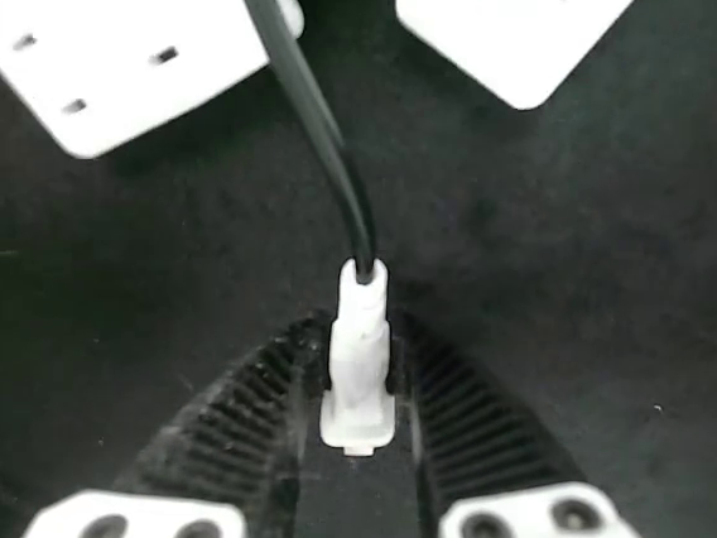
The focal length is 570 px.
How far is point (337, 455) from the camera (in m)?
0.17
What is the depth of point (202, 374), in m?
0.16
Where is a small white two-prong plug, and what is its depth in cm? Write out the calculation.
Pixel: (356, 366)
Opposite edges: (328, 358), (389, 358)
Apparent span = 389 - 328 = 61 px
True span ≈ 1.3 cm
Depth = focal length * true span / apparent span = 570 * 1.3 / 61 = 12.1 cm
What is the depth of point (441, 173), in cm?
11.9
